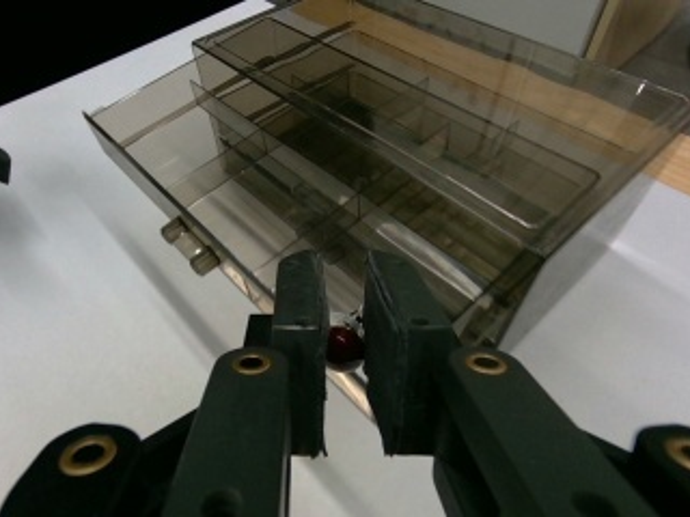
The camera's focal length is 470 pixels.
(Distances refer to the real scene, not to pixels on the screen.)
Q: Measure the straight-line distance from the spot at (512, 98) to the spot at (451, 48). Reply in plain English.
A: The spot at (451, 48) lies at a distance from the spot at (512, 98) of about 0.050m.
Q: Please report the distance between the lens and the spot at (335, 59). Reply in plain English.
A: The spot at (335, 59) has a depth from the camera of 0.290m.
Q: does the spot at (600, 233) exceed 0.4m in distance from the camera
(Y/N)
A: N
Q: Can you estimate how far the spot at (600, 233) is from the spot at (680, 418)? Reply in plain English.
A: The spot at (680, 418) and the spot at (600, 233) sit about 0.099m from each other.
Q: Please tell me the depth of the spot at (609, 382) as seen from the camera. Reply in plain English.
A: The spot at (609, 382) is at a depth of 0.254m.
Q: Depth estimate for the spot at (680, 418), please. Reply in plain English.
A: The spot at (680, 418) has a depth from the camera of 0.242m.
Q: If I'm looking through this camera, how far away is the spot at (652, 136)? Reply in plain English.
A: In this image, the depth of the spot at (652, 136) is roughly 0.212m.
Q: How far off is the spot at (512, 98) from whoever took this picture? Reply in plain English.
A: The estimated depth of the spot at (512, 98) from the camera is 0.283m.
